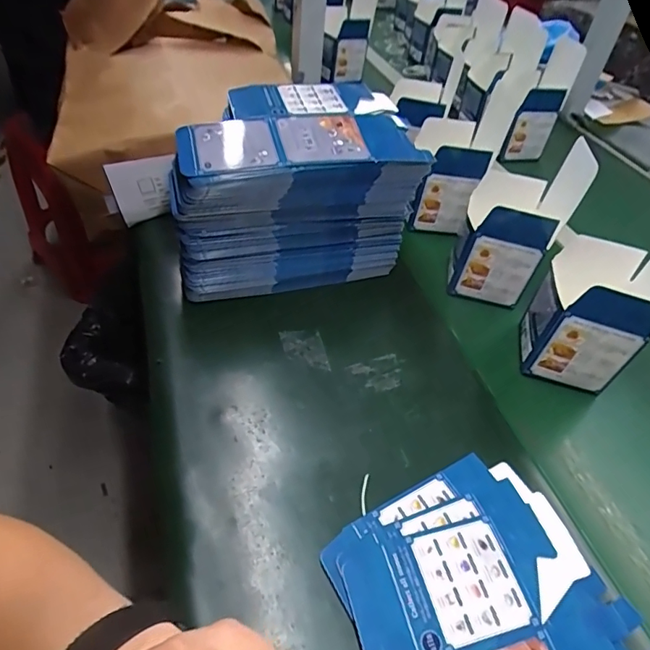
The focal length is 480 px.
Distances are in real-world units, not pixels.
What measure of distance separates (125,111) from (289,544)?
55.5 cm

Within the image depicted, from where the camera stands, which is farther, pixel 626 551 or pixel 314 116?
pixel 314 116

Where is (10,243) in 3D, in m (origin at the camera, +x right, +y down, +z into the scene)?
(-1.003, -0.260, 1.532)

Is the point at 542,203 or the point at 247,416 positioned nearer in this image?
the point at 247,416

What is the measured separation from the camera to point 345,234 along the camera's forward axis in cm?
51.7

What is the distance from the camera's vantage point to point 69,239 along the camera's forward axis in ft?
4.800

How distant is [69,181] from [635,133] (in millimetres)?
982

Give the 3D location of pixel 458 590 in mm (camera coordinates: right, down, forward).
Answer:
(95, 189, 342)

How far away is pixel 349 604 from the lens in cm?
33.4

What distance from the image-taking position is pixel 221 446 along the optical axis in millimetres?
413

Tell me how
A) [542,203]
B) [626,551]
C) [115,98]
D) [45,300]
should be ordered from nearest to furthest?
[626,551]
[542,203]
[115,98]
[45,300]

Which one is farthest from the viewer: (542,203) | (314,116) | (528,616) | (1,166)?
(1,166)

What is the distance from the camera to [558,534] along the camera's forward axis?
374 mm

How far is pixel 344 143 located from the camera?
18.47 inches

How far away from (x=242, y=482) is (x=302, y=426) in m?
0.074

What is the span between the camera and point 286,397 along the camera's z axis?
0.456m

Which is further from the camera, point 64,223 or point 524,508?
point 64,223

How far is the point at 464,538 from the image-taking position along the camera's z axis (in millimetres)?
367

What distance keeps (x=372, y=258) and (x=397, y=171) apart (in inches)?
4.28

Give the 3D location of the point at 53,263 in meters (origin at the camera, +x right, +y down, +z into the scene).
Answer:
(-0.832, -0.190, 1.474)

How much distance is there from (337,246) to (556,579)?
35.8 centimetres

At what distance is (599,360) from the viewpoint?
1.513 feet

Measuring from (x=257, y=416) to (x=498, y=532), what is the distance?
8.70 inches
